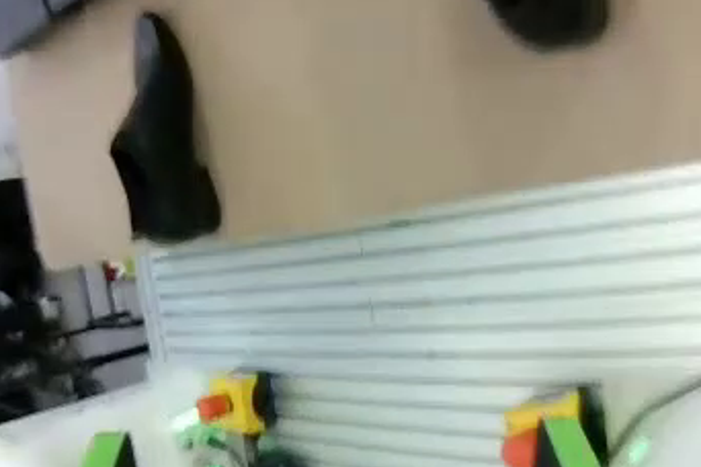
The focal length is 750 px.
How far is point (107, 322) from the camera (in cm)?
275.6
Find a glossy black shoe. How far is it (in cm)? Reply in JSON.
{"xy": [152, 152], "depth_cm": 77.5}
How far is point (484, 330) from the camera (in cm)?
77.1
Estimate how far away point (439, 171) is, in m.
0.618
